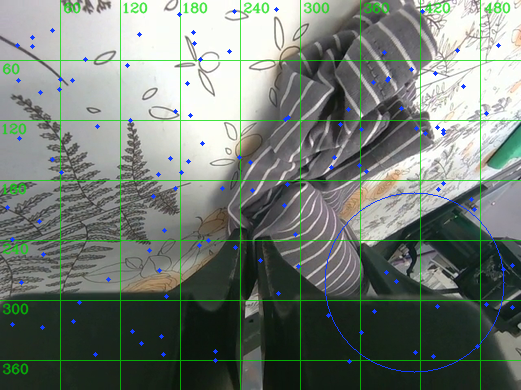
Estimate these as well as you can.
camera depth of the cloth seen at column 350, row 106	104 mm
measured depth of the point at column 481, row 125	276 mm
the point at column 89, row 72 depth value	79 mm
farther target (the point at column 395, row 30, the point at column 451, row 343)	The point at column 395, row 30
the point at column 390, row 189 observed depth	260 mm
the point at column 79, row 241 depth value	115 mm
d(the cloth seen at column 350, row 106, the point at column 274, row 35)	34 mm
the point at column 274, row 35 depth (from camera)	101 mm
